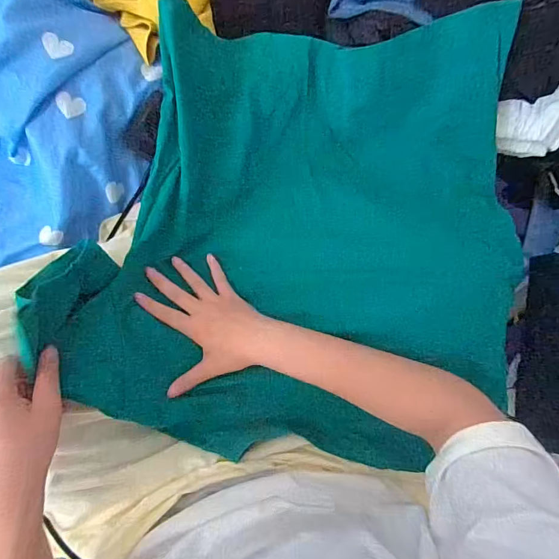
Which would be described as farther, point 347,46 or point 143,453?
point 347,46

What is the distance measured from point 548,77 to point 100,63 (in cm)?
50.8

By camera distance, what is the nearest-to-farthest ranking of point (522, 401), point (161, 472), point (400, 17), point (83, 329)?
point (83, 329)
point (161, 472)
point (400, 17)
point (522, 401)

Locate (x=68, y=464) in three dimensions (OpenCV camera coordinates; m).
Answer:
(-0.216, 0.189, 0.390)

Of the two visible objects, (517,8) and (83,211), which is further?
(83,211)

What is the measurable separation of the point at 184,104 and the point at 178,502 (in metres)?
0.45

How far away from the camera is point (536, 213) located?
60.9 centimetres

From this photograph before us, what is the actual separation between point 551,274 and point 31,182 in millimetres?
706

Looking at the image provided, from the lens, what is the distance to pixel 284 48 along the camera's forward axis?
49.6 centimetres

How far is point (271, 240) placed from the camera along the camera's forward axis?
1.682 feet

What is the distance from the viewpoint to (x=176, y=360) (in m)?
0.44

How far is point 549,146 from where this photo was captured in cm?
49.9

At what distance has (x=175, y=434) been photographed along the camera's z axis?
42.7 centimetres

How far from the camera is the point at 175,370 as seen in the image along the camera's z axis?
1.437ft

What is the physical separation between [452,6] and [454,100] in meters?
0.10

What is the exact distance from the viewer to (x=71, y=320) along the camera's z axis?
1.229 ft

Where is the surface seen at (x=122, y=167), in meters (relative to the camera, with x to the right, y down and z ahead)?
(-0.204, -0.144, 0.497)

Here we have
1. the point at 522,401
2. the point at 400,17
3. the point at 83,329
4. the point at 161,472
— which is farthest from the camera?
the point at 522,401

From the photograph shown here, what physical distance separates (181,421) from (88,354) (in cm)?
12.6

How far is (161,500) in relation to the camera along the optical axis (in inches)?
16.03

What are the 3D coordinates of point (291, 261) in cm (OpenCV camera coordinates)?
(1.4, -2.4, 51.6)

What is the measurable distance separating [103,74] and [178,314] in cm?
29.5

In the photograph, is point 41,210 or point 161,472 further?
point 41,210
